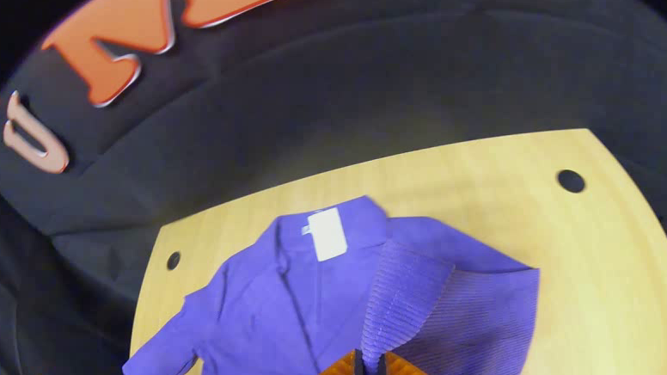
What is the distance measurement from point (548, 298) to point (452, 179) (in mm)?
251

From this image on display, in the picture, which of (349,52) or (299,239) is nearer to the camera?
(349,52)

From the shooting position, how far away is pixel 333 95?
35.6 centimetres

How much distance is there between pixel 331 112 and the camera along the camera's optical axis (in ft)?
1.26

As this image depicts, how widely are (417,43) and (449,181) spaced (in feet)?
0.81

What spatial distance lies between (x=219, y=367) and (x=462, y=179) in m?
0.52

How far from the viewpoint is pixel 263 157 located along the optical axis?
47.0cm

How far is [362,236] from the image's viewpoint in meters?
0.40

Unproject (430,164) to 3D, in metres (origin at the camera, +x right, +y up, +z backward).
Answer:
(0.162, 0.049, -0.452)

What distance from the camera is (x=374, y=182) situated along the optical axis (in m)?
0.47

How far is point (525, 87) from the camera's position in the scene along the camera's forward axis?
0.32 meters

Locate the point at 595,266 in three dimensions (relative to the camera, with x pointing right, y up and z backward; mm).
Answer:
(338, -91, -223)

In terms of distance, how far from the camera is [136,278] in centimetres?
72.5

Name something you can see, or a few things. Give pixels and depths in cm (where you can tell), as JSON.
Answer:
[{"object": "sleeve", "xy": [410, 296]}, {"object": "cardigan", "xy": [290, 313], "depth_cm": 35.1}, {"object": "small white label", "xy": [327, 233], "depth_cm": 42.9}, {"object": "bench", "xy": [608, 287]}]

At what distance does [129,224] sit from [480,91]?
32.63 inches

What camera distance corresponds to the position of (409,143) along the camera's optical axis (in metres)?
0.45

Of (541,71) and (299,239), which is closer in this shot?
(541,71)
